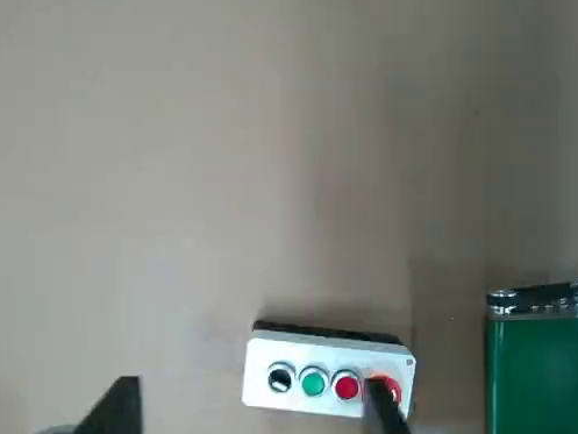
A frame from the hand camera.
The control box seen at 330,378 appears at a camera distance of 44.5 cm.
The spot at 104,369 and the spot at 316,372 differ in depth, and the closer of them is the spot at 316,372.
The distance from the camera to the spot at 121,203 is 50.3 cm.
